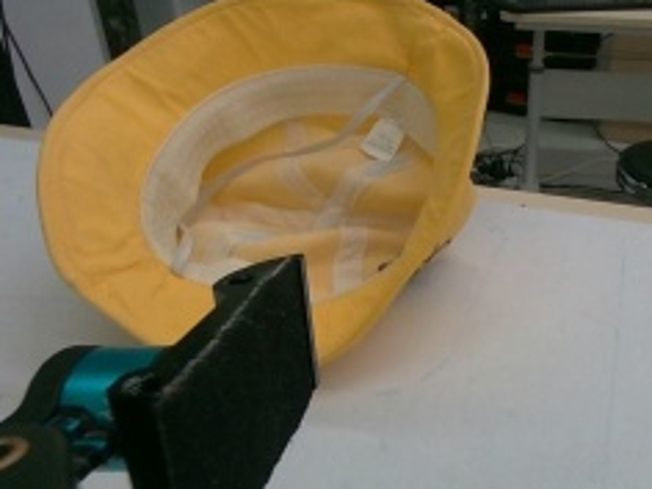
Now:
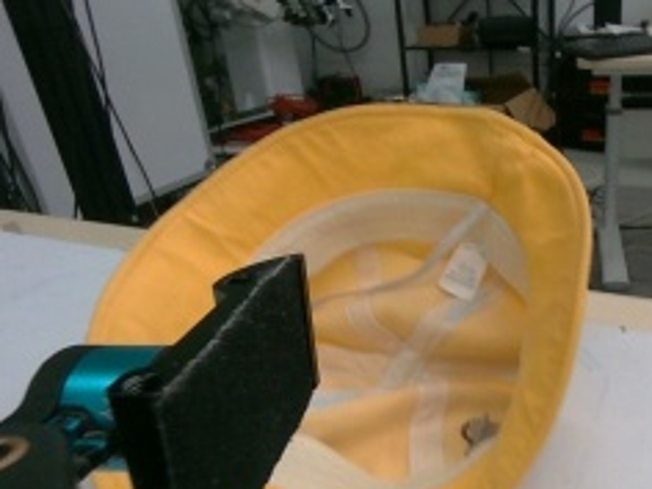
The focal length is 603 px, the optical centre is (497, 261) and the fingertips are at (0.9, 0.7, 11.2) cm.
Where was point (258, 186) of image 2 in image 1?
[194, 50]
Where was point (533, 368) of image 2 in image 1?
[433, 207]
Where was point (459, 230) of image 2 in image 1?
[379, 98]
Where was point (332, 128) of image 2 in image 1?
[264, 5]
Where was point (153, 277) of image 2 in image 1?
[96, 117]
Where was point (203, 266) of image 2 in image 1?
[143, 115]
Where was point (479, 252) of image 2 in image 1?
[397, 125]
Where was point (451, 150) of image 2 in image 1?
[373, 30]
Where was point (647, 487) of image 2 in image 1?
[532, 303]
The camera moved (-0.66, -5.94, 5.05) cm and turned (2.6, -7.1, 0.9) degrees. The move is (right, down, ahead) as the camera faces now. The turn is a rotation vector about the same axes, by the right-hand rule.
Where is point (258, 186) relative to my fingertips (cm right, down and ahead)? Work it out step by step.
Same point in image 1: (194, 50)
Lens distortion: small
Without the rotation = (194, 50) rotated by (-2.6, 7.1, -0.9) degrees = (283, 94)
Shift in y = 94 - 186 = -92 px
Pixels from centre = 94 - 261 = -167 px
Depth = (focal length · move down - pixels from centre · move ahead) / shift = (603 · (-5.94) - (-167) · 5.05) / (-92) = (-3581.82 - (-843.35)) / (-92) = -2738.47 / (-92) = 29.8 cm
Right of the camera = (x - centre x) · depth / focal length = (258 - 497) · 29.8 / 603 = -11.8 cm
Down from the camera = (y - centre y) · depth / focal length = (186 - 261) · 29.8 / 603 = -3.7 cm
Offset = (right, down, depth) - fingertips = (-11.8, -3.7, 29.8) - (0.9, 0.7, 11.2) = (-12.7, -4.4, 18.6) cm
Between the fingers? no
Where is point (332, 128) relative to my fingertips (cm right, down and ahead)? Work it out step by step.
Same point in image 1: (264, 5)
Lens distortion: small
Without the rotation = (264, 5) rotated by (-2.6, 7.1, -0.9) degrees = (346, 49)
Shift in y = 49 - 128 = -79 px
Pixels from centre = 49 - 261 = -212 px
Depth = (focal length · move down - pixels from centre · move ahead) / shift = (603 · (-5.94) - (-212) · 5.05) / (-79) = (-3581.82 - (-1070.6)) / (-79) = -2511.22 / (-79) = 31.8 cm
Right of the camera = (x - centre x) · depth / focal length = (332 - 497) · 31.8 / 603 = -8.7 cm
Down from the camera = (y - centre y) · depth / focal length = (128 - 261) · 31.8 / 603 = -7.0 cm
Offset = (right, down, depth) - fingertips = (-8.7, -7.0, 31.8) - (0.9, 0.7, 11.2) = (-9.6, -7.7, 20.6) cm
Between the fingers? no
